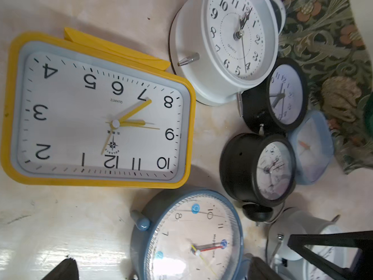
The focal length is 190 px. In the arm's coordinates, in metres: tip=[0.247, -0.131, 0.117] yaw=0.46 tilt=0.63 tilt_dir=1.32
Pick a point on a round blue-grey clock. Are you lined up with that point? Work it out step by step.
Round blue-grey clock: pixel (188, 256)
Where the gripper would land if lowered vertically: (114, 215)
Gap right in the image ≈ 0.069 m
Gap up in the image ≈ -0.041 m
Image right, in the arm's axes = (cos(yaw), sin(yaw)) = (cos(0.46), sin(0.46)) = (0.896, 0.444)
Image up, in the arm's axes = (-sin(yaw), cos(yaw)) = (-0.444, 0.896)
Move = gap right × image right + gap up × image up = 0.069 × (0.896, 0.444) + (-0.041) × (-0.444, 0.896) = (0.080, -0.006) m
Target = tip + move = (0.247, -0.131) + (0.080, -0.006) = (0.327, -0.137) m
Length of the move = √(0.080² + (-0.006)²) = 0.080 m
Lined up (within 0.02 m)? 0.080 ≥ 0.02, so no
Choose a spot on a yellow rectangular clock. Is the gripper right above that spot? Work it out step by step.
Yellow rectangular clock: pixel (97, 118)
Where the gripper would land if lowered vertically: (114, 215)
Gap right in the image ≈ -0.020 m
Gap up in the image ≈ 0.084 m
Image right, in the arm's axes = (cos(yaw), sin(yaw)) = (cos(0.46), sin(0.46)) = (0.896, 0.444)
Image up, in the arm's axes = (-sin(yaw), cos(yaw)) = (-0.444, 0.896)
Move = gap right × image right + gap up × image up = -0.020 × (0.896, 0.444) + 0.084 × (-0.444, 0.896) = (-0.055, 0.066) m
Target = tip + move = (0.247, -0.131) + (-0.055, 0.066) = (0.192, -0.065) m
Length of the move = √((-0.055)² + 0.066²) = 0.086 m
Lined up (within 0.02 m)? 0.086 ≥ 0.02, so no
